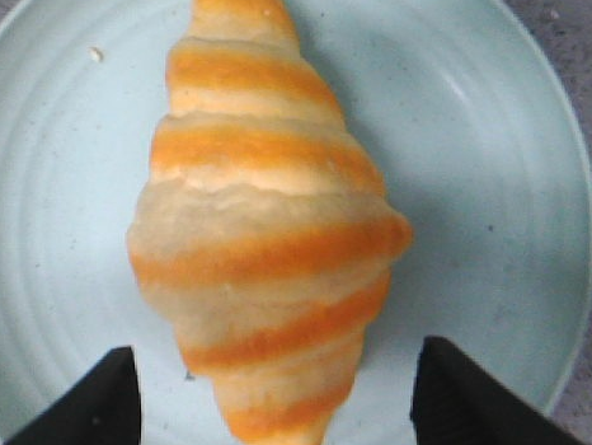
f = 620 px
The 3D distance between point (70, 0) and point (217, 307) comes to 11.0 cm.
Of point (414, 139) and point (217, 307), the one farther from the camera is point (414, 139).
The Euclidean distance from point (571, 268) to point (3, 26) measures 18.8 cm.
From the look of it, point (3, 26) is 18.7 cm from the camera.
Straight-line distance, point (248, 333) to point (207, 235): 2.9 cm.
Point (571, 268) sits deeper in the scene than point (207, 235), by 3.3 cm.
